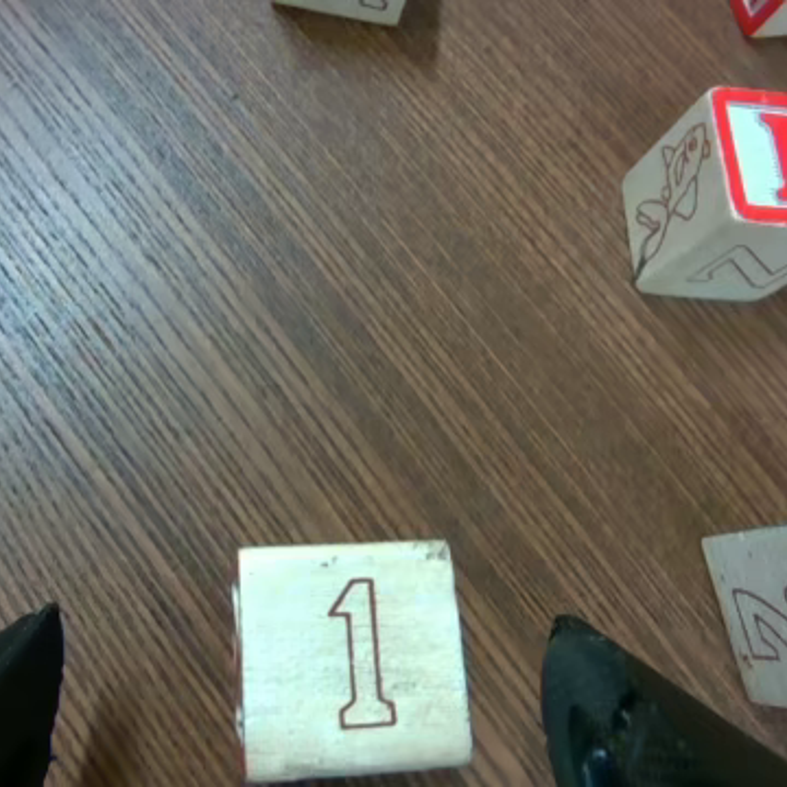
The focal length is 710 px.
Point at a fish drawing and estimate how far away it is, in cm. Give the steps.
Pixel: (656, 210)
Endpoints: (642, 269), (701, 126)
Size in the image = sqrt((701 - 642)^2 + (269 - 126)^2) = 155 px
Actual size ≈ 2.9 cm
Depth = focal length * actual size / size in the image = 710 * 2.9 / 155 = 13.3 cm
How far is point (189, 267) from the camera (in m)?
0.140
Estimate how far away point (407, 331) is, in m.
0.142
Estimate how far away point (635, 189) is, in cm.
15.4
